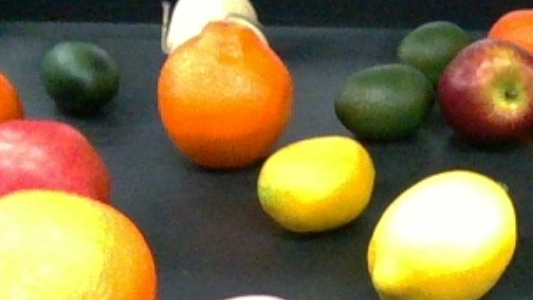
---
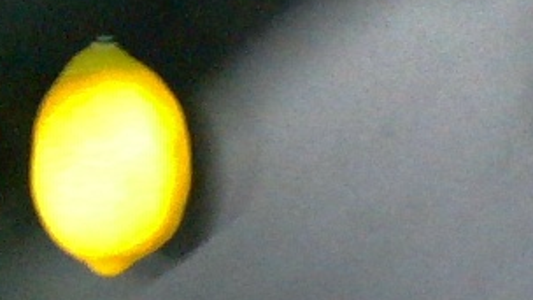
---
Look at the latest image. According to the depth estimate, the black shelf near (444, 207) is 0.310 m from the camera.
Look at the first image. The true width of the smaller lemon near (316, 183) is 0.077 m.
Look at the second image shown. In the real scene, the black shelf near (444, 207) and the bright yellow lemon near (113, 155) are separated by 0.142 m, point to point.
